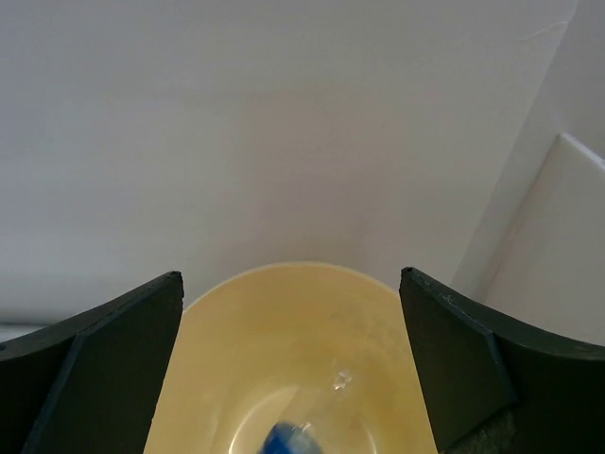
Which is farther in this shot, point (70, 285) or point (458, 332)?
point (70, 285)

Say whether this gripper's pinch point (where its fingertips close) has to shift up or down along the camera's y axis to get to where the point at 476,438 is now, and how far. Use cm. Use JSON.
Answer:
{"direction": "down", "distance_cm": 2.8}

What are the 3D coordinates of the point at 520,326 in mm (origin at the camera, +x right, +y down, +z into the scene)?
(51, 23, 87)

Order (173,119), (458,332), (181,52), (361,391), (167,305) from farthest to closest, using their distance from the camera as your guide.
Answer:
(361,391), (173,119), (181,52), (167,305), (458,332)

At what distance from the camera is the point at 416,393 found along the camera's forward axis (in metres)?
0.333

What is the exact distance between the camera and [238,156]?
33.9cm

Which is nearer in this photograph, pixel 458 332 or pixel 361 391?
pixel 458 332

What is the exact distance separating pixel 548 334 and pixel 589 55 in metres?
0.280

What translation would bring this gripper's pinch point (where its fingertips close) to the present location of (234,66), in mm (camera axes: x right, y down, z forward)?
(-47, -141, 130)

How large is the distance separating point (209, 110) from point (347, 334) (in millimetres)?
255

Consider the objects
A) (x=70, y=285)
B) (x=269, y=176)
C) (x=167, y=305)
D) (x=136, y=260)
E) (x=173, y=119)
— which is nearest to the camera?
(x=167, y=305)

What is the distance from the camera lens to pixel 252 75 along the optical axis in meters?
0.283

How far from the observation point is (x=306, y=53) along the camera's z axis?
270mm

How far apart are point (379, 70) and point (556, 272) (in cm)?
24.3

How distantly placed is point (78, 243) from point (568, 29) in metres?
0.509

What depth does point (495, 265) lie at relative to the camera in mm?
439

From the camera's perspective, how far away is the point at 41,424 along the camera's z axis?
69mm

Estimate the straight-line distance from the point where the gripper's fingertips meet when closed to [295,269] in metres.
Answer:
0.185

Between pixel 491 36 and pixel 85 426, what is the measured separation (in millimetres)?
308

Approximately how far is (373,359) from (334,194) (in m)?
0.176

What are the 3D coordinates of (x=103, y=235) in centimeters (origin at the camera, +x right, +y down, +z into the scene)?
(-23.1, 0.7, 42.7)

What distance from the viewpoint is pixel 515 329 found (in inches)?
3.32

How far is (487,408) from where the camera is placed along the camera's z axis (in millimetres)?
79

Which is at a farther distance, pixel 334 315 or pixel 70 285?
pixel 70 285

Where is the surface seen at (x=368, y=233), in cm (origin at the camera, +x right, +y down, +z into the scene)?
(6.9, 0.4, 40.7)

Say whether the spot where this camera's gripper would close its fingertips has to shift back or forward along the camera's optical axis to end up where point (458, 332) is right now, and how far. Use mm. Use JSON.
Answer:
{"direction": "back", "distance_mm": 56}

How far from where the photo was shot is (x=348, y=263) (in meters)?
0.445
